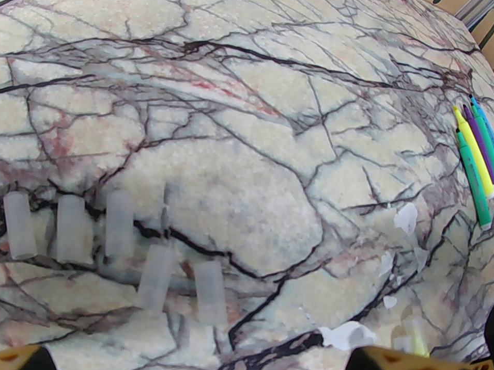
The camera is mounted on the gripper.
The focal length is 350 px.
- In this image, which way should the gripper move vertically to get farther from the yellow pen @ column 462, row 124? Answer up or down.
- Down.
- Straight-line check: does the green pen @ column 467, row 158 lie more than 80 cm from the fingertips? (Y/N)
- N.
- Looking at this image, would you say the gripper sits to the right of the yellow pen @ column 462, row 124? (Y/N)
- N.
